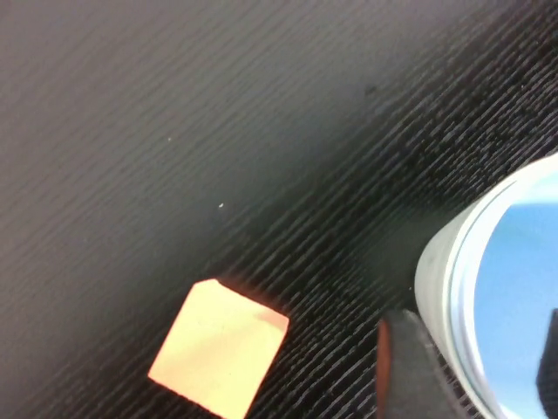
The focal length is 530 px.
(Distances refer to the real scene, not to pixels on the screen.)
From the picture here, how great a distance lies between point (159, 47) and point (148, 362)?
0.14 m

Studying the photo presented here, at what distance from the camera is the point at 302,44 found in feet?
0.81

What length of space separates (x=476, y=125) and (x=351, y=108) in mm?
55

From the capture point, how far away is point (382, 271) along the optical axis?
228 millimetres

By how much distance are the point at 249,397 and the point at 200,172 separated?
10.2 cm

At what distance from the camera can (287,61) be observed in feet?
0.81

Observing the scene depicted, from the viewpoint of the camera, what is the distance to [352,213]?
9.16 inches

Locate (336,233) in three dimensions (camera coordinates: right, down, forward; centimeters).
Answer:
(2.4, 0.8, 23.2)

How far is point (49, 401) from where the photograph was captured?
8.93 inches

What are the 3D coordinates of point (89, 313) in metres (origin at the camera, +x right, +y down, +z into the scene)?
(-0.083, 0.043, 0.233)

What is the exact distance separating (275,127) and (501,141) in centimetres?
10.0

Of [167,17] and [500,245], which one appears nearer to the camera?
[500,245]

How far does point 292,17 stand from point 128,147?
9.7 cm

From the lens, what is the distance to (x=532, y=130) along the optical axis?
0.771 ft

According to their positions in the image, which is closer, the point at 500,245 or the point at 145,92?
the point at 500,245

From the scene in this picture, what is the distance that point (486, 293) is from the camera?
216 mm

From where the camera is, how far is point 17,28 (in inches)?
10.16

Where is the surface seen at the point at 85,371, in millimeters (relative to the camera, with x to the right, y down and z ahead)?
(-83, 67, 228)

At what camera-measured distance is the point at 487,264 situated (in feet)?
0.70

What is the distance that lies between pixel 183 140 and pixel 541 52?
0.546 ft
